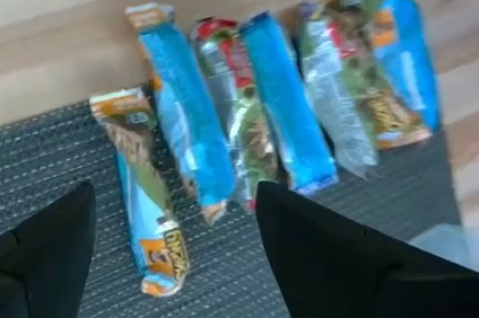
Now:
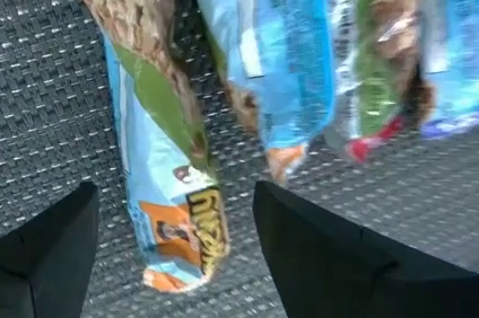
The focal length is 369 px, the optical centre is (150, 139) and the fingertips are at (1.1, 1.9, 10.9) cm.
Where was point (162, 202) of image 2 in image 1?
[150, 238]
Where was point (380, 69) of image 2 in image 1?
[255, 163]
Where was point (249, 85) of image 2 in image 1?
[191, 174]
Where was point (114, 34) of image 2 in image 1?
[126, 155]
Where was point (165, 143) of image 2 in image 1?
[151, 206]
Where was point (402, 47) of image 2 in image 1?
[267, 151]
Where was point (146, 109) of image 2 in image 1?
[142, 189]
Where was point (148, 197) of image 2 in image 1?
[143, 236]
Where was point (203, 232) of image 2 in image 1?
[173, 253]
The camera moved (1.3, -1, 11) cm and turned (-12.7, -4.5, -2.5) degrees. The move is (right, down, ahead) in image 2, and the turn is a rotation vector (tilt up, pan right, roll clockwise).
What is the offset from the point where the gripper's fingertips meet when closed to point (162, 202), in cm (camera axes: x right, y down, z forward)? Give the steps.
Match in image 1: (150, 238)
Lens distortion: small
Corrected for the turn = (150, 238) rotated by (12.7, 4.5, 2.5) degrees = (176, 155)
Parallax in y = 155 - 202 = -47 px
Pixels from centre = 155 - 139 = 16 px
Depth = (focal length * move down - pixels from centre * move ahead) / parallax = (369 * (-1) - 16 * 11) / (-47) = (-369 - 176) / (-47) = -545 / (-47) = 11.6 cm
Right of the camera = (x - centre x) * depth / focal length = (162 - 150) * 11.6 / 369 = 0.4 cm
Down from the camera = (y - centre y) * depth / focal length = (202 - 139) * 11.6 / 369 = 2.0 cm
Offset = (right, down, depth) - fingertips = (0.4, 2.0, 11.6) - (1.1, 1.9, 10.9) = (-0.7, 0.1, 0.7) cm
If I closed now, would that point be between the fingertips? maybe
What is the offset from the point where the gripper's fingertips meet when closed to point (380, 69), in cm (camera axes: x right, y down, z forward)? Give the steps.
Match in image 1: (255, 163)
Lens distortion: small
Corrected for the turn = (255, 163) rotated by (12.7, 4.5, 2.5) degrees = (289, 86)
Parallax in x = 289 - 380 = -91 px
Pixels from centre = 289 - 150 = 139 px
Depth = (focal length * move right - pixels from centre * move ahead) / parallax = (369 * 1.3 - 139 * 11) / (-91) = (479.7 - 1529) / (-91) = -1049.3 / (-91) = 11.5 cm
Right of the camera = (x - centre x) * depth / focal length = (380 - 150) * 11.5 / 369 = 7.2 cm
Down from the camera = (y - centre y) * depth / focal length = (69 - 139) * 11.5 / 369 = -2.2 cm
Offset = (right, down, depth) - fingertips = (7.2, -2.2, 11.5) - (1.1, 1.9, 10.9) = (6.1, -4.1, 0.6) cm
If I closed now, would that point be between the fingertips? no
